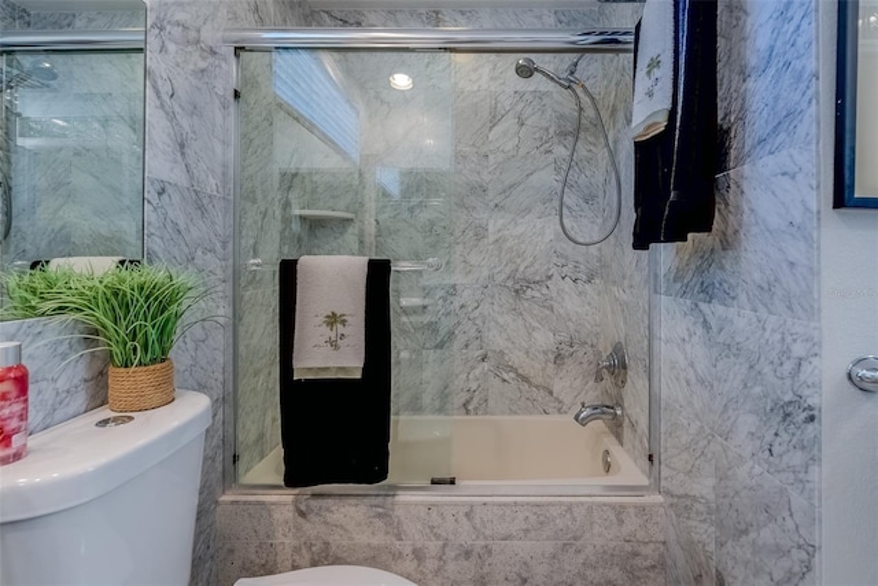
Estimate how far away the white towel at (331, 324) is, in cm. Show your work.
Edge pixels: (332, 255), (327, 378)
True size ~ 37.5 cm
Apparent size = sqrt((332 - 327)**2 + (378 - 255)**2) = 123 px
Focal length ~ 400 px
Depth = focal length * true size / apparent size = 400 * 37.5 / 123 = 122.0 cm
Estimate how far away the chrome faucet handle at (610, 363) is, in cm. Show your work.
Edge pixels: (619, 341), (619, 386)
True size ~ 17.6 cm
Apparent size = 386 - 341 = 45 px
Depth = focal length * true size / apparent size = 400 * 17.6 / 45 = 156.4 cm
